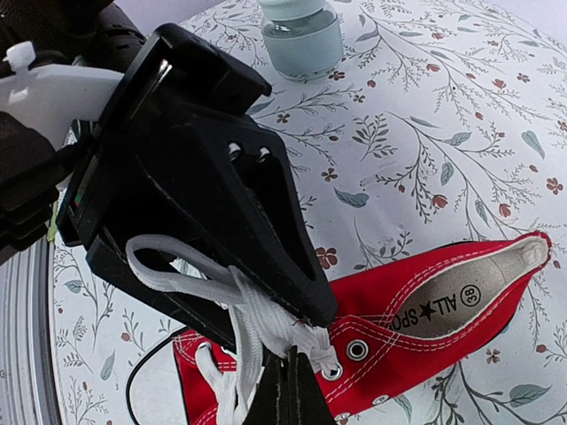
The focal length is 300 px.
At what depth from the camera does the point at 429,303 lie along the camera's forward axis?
154mm

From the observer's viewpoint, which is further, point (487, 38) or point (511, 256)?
point (487, 38)

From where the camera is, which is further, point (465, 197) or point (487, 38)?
point (487, 38)

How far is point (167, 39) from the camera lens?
7.3cm

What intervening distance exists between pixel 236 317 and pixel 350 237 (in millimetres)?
128

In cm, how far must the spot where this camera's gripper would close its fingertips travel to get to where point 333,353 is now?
3.5

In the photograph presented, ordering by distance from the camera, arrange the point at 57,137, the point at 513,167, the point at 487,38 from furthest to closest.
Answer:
the point at 487,38
the point at 513,167
the point at 57,137

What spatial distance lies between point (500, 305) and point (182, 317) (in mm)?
133

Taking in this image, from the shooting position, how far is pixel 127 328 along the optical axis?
0.214 meters

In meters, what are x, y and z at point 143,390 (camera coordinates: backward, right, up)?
(-0.142, -0.083, -0.105)

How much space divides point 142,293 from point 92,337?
0.190 m

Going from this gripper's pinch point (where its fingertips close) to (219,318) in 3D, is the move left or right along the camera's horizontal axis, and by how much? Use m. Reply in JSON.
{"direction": "left", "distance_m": 0.025}

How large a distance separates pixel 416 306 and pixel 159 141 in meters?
0.153

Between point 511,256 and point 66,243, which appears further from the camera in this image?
point 511,256

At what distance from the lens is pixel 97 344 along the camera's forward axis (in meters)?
0.212

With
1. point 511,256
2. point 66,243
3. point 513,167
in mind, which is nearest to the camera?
point 66,243

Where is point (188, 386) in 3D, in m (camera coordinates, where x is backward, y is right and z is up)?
(-0.143, -0.054, -0.098)

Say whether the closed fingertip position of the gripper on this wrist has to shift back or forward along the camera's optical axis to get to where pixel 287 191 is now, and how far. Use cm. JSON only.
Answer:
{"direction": "forward", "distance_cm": 2.3}

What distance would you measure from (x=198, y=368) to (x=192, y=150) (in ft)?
0.399

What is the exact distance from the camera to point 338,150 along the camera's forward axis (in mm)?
244

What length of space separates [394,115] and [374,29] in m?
0.165

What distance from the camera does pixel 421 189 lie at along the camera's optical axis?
209 millimetres

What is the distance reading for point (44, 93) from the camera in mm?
60

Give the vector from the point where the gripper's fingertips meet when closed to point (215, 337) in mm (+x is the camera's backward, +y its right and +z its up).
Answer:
(-8, -26, 6)

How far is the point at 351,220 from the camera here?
0.696 ft

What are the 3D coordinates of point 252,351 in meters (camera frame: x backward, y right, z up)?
(-0.096, -0.011, -0.049)

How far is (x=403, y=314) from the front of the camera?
15.5cm
